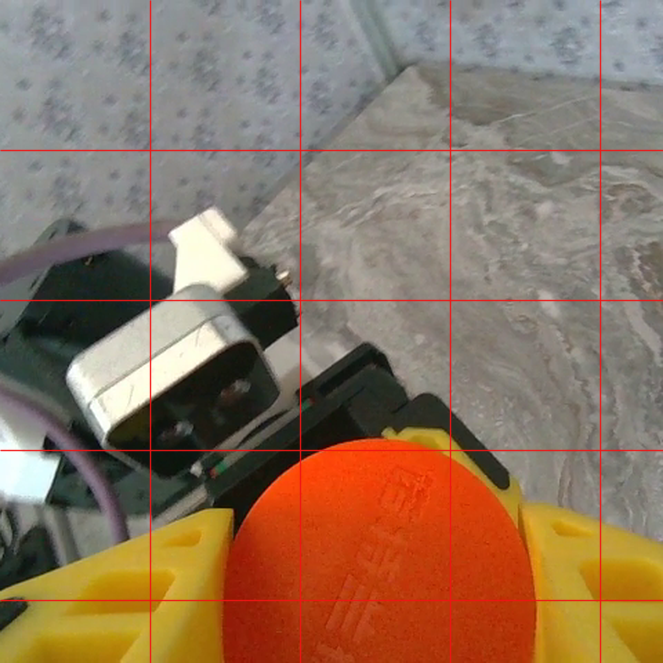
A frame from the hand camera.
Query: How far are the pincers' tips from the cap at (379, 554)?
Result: 14 mm
